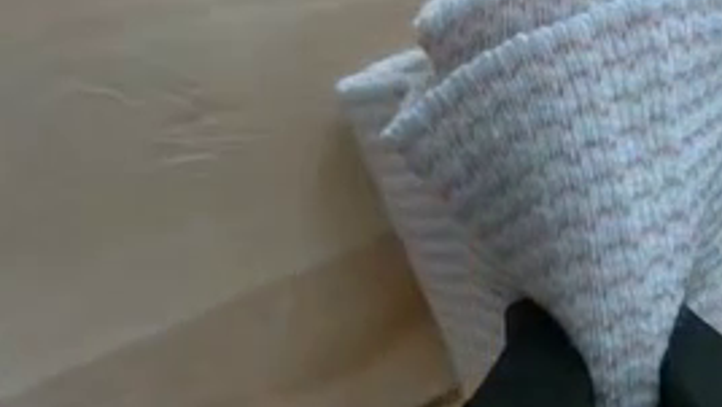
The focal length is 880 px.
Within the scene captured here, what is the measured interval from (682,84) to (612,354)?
0.111ft

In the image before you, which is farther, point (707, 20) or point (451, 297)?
point (451, 297)

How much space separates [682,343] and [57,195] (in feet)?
0.276

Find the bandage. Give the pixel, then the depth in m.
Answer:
(580, 268), 0.093 m

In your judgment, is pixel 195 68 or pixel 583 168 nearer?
pixel 583 168

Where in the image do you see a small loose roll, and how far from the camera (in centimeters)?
(580, 149), 9.4 centimeters

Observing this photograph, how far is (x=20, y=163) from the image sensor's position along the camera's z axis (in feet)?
0.403

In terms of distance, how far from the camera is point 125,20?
123mm

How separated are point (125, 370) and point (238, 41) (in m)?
0.049

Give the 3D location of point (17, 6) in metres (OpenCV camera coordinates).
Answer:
(-0.043, -0.025, 0.119)

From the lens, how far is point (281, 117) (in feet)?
0.431

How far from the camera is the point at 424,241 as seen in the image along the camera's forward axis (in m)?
0.129

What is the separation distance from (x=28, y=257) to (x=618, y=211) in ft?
0.259

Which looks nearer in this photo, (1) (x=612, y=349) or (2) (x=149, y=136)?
(1) (x=612, y=349)

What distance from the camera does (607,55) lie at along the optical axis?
0.094 m

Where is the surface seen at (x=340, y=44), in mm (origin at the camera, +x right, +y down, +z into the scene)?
(-3, -24, 132)

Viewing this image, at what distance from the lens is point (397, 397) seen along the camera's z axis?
0.478ft

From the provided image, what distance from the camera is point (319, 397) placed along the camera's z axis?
0.142 metres

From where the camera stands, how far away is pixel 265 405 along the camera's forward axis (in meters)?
0.139
